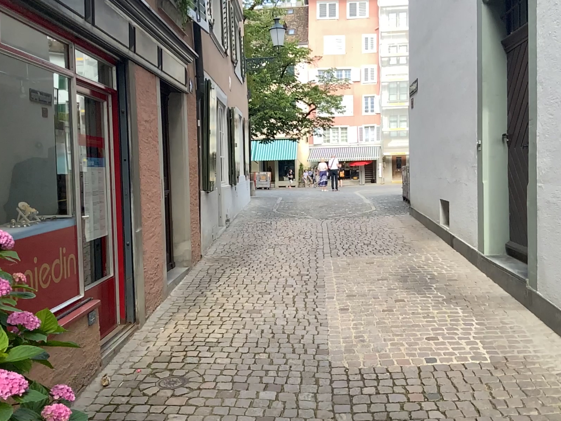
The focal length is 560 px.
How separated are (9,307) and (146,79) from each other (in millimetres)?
3509

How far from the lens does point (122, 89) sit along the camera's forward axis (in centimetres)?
440

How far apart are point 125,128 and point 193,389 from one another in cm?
214

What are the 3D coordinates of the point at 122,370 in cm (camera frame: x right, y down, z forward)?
(-101, 102, 363)

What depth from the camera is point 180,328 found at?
448 centimetres

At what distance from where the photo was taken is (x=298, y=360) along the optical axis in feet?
12.5

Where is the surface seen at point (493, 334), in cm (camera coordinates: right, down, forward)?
(156, 91, 409)

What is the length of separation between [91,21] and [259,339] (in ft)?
8.27

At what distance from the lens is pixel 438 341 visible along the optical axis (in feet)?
13.2

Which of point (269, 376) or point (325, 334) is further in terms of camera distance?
point (325, 334)

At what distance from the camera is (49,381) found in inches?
99.8

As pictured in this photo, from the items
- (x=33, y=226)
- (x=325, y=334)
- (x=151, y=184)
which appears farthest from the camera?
(x=151, y=184)

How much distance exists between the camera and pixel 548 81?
413cm

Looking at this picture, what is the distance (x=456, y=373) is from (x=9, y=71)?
12.9 feet

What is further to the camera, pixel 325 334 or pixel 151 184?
pixel 151 184

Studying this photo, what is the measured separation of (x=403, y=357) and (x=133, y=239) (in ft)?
7.55

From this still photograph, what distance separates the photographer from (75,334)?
3.34m

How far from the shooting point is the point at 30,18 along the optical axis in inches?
118

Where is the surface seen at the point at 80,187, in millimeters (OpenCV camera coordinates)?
(-1310, -156, 3696)

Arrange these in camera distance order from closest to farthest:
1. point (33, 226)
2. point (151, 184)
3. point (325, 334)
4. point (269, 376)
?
point (33, 226), point (269, 376), point (325, 334), point (151, 184)

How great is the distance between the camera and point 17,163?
454 centimetres

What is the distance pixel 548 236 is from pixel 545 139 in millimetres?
744
